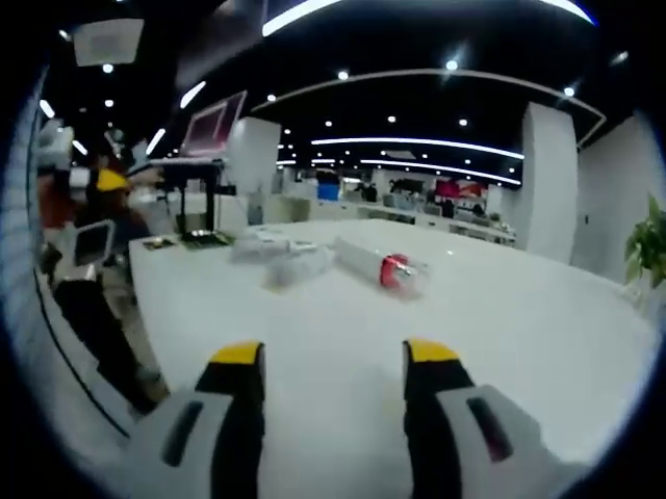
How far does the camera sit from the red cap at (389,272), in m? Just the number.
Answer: 0.247
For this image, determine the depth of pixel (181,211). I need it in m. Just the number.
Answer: 1.299
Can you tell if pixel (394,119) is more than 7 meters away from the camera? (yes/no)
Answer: no
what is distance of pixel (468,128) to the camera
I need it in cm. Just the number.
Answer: 322.2
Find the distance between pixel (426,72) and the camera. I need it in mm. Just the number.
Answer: 1924
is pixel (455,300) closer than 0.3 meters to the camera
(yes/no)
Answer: yes
